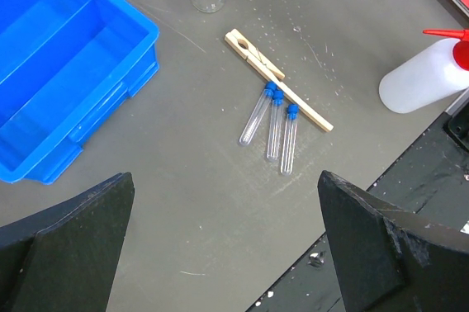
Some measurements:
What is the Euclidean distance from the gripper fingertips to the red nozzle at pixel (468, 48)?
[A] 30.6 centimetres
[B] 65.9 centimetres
[A] 30.6 centimetres

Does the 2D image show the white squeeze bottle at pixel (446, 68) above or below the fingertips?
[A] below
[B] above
[B] above

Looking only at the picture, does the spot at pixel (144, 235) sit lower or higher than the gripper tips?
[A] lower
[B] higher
[A] lower

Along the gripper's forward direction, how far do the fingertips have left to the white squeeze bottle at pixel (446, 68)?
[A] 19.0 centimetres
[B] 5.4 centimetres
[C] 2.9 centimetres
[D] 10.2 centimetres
[A] 19.0 centimetres

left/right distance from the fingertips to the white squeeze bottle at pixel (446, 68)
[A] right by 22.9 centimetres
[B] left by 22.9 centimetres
[A] right by 22.9 centimetres

